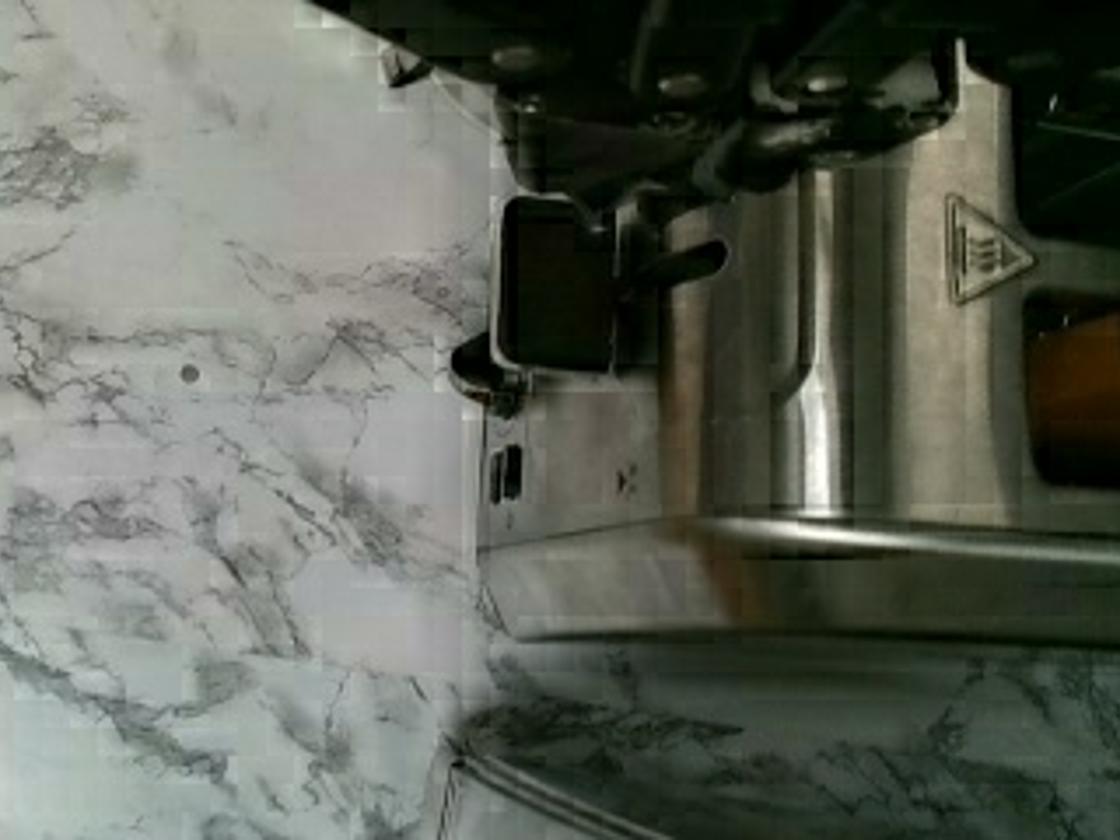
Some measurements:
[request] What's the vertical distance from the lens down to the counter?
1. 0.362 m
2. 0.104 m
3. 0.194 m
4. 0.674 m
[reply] 1
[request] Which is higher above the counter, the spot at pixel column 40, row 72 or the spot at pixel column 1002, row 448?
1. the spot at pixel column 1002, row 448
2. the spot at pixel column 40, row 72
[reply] 1
